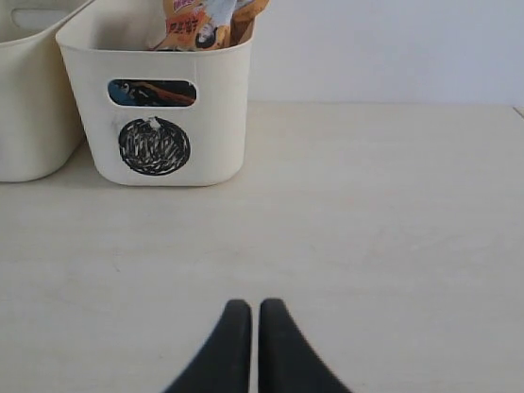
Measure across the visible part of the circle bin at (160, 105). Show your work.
Physical size: about 15.7 cm
Edges: (74, 93), (246, 93)
Size in the image = 246 - 74 = 172 px
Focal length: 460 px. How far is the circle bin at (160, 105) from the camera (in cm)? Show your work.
Distance from the camera = focal length * physical size / size in the image = 460 * 15.7 / 172 = 42.0 cm
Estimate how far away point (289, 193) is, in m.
0.478
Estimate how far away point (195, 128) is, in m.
0.434
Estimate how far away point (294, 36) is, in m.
0.616
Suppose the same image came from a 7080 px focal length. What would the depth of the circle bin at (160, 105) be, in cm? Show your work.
Distance from the camera = focal length * physical size / size in the image = 7080 * 15.7 / 172 = 646.3 cm
